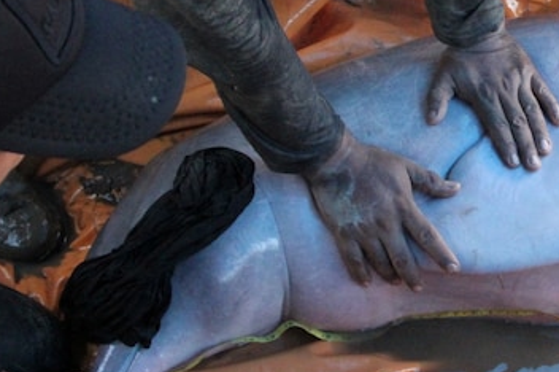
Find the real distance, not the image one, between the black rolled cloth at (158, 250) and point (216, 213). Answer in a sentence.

They're about 2.6 inches apart.

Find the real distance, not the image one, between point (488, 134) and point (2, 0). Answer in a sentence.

They're about 21.8 inches apart.

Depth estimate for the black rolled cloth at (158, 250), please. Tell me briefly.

Looks like 42.6 inches.

